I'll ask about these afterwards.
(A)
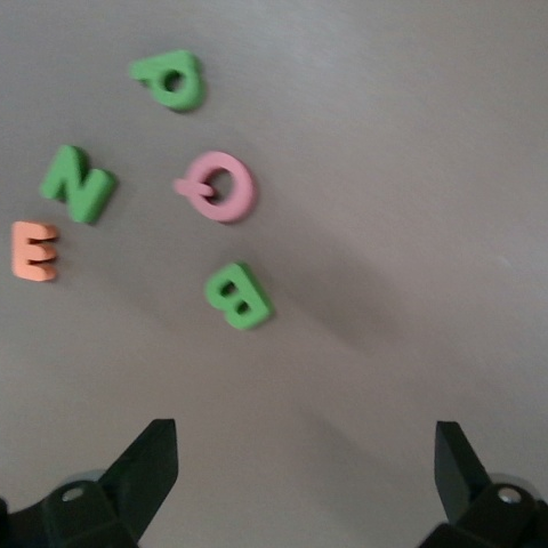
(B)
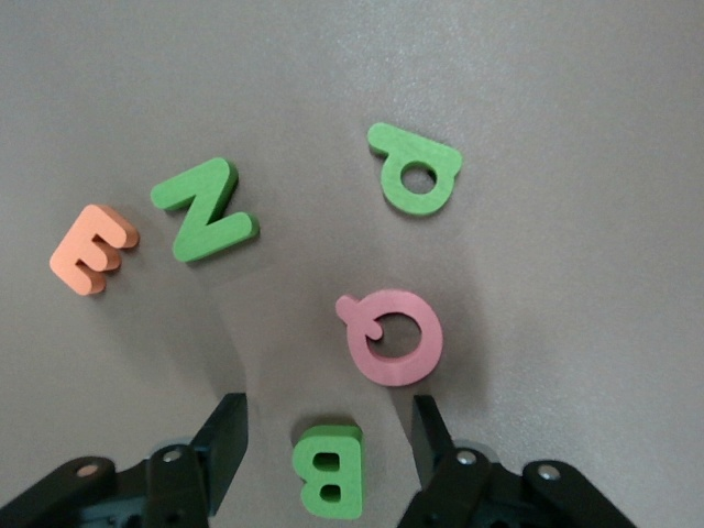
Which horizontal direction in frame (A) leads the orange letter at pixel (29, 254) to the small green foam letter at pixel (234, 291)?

Right

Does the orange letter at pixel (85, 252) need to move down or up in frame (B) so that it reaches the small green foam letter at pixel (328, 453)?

Down

